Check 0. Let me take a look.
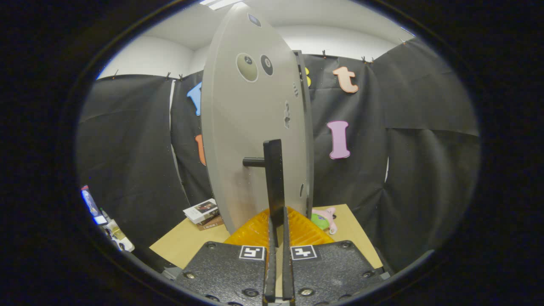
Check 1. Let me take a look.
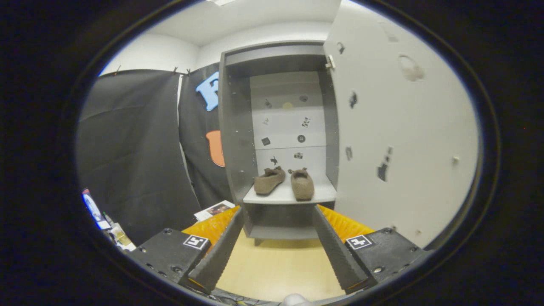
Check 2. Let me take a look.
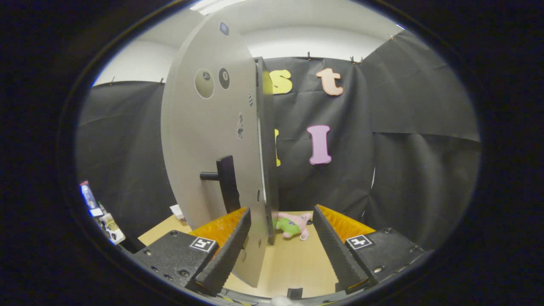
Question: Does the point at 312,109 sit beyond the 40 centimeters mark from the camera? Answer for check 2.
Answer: yes

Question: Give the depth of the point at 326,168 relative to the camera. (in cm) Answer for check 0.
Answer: about 92.6 centimeters

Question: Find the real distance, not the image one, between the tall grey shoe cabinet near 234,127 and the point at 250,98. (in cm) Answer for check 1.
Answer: about 30.0 centimeters

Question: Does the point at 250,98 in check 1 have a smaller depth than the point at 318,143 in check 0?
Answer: yes

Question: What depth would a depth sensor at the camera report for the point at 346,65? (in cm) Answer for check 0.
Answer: about 75.1 centimeters

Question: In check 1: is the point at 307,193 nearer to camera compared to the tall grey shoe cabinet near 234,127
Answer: yes

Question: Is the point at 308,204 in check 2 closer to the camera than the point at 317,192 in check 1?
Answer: no

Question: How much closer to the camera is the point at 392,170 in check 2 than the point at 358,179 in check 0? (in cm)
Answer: 24.8 centimeters

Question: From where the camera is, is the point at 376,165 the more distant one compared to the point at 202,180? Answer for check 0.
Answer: no

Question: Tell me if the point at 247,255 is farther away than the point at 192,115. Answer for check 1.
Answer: no

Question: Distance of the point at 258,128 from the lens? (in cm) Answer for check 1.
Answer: about 69.3 centimeters

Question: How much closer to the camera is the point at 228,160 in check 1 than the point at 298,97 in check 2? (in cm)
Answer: 46.5 centimeters

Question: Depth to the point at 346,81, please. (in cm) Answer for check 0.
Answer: about 78.5 centimeters

